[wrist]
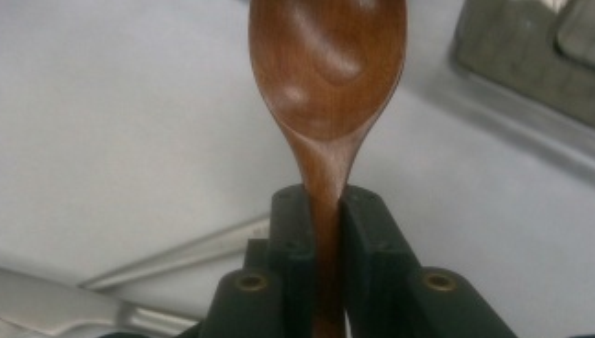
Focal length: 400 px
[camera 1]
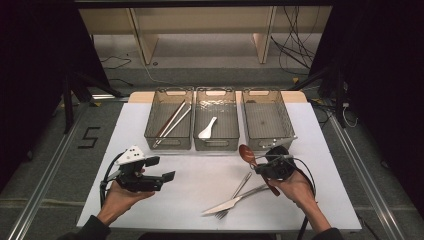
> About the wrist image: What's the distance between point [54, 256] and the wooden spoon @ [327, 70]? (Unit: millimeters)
162 millimetres
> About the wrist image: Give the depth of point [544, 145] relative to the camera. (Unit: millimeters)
166 millimetres
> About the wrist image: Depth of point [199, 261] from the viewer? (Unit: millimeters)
167 millimetres
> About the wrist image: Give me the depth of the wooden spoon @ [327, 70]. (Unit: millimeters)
85 millimetres
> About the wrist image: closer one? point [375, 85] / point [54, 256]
point [375, 85]
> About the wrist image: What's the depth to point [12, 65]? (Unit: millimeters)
223 millimetres
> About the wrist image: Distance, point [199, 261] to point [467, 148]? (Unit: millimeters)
123 millimetres
